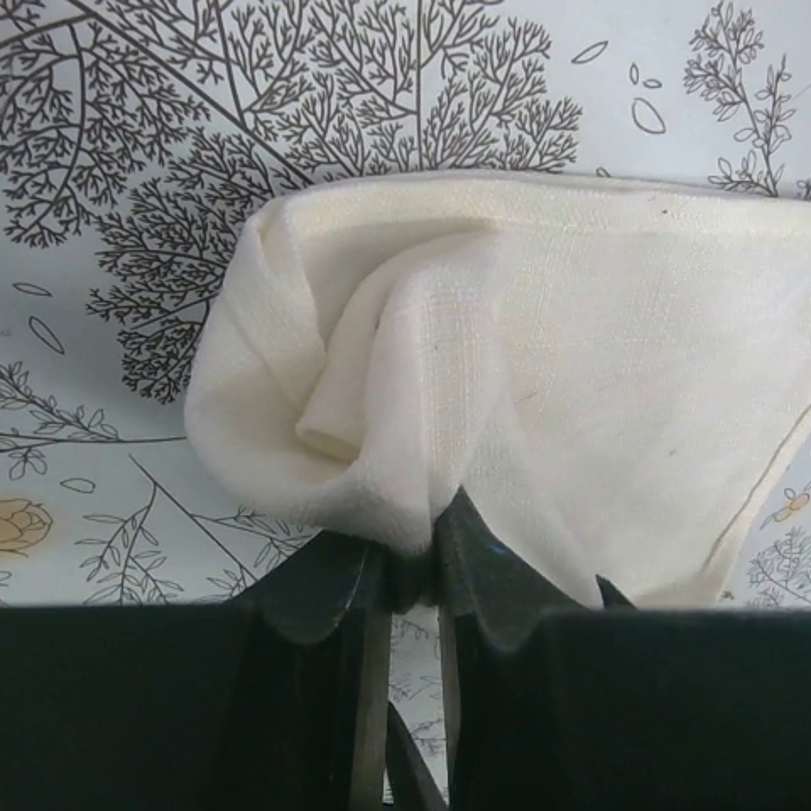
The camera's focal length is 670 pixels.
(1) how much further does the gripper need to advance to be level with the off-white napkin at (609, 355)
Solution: About 43 mm along the axis.
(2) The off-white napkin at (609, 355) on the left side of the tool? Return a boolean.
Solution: False
